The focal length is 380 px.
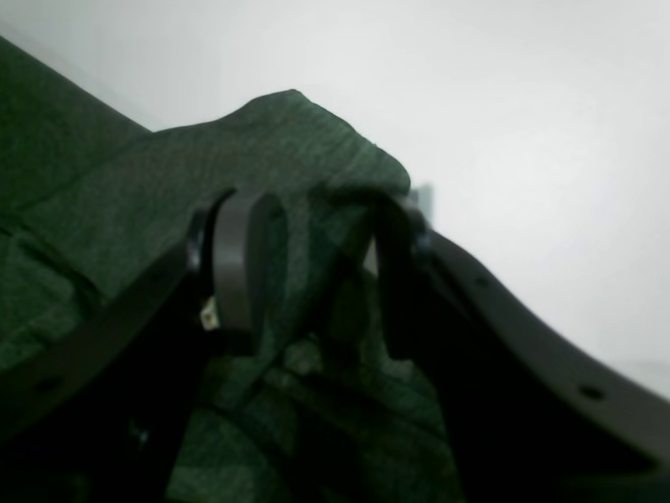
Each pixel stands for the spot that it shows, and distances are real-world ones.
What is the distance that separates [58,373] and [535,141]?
11.5 cm

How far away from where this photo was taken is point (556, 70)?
99 mm

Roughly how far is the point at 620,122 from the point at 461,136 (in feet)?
0.121

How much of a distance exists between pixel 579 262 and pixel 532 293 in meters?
0.014

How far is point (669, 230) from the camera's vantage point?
9.7cm

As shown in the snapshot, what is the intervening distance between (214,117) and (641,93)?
119mm

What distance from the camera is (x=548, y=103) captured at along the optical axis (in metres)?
0.101

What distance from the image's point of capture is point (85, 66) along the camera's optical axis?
0.142 metres

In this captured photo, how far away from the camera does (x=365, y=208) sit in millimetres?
109

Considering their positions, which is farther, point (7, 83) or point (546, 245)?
point (7, 83)

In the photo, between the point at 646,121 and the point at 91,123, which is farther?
the point at 91,123

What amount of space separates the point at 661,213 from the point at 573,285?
2.6 cm

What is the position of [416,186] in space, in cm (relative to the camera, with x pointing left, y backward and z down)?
(-2.4, -11.3, -1.9)

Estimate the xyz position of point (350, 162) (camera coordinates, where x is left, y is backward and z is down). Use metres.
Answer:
(-0.004, -0.106, -0.025)

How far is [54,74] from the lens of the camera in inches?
5.54

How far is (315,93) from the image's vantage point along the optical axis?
0.116 m

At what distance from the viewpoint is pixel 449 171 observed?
0.110 meters

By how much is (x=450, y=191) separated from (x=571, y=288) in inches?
1.61

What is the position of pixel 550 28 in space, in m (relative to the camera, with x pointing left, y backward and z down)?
(-0.054, -0.098, -0.056)

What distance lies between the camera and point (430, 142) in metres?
0.110

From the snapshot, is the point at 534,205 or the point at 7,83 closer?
the point at 534,205
